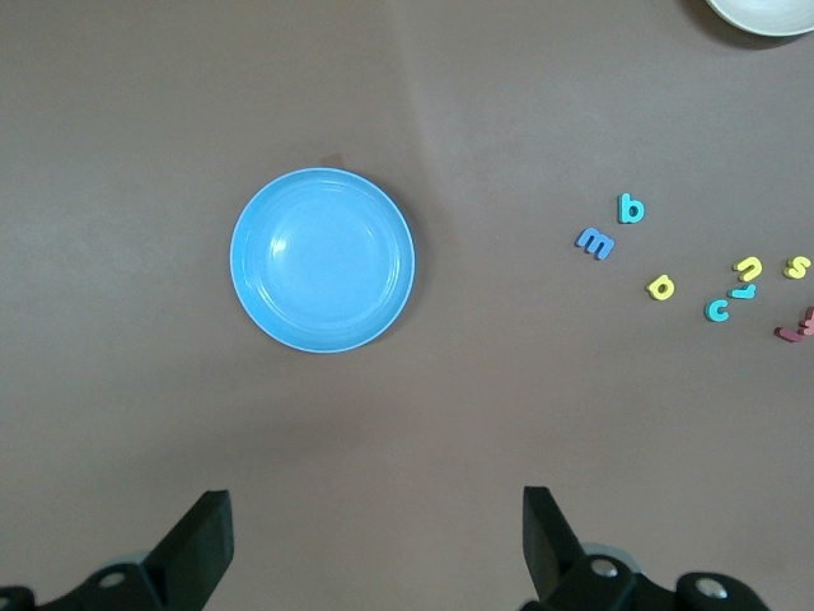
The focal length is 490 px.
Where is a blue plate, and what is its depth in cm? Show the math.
Position in the image: (323, 260)
Edge pixels: (229, 260), (415, 260)
Apparent size = 415 - 229 = 186 px
Physical size ≈ 19.8 cm
Depth = focal length * physical size / apparent size = 490 * 19.8 / 186 = 52.2 cm
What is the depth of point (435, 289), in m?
0.555
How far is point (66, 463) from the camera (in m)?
0.588
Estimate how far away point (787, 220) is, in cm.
54.2
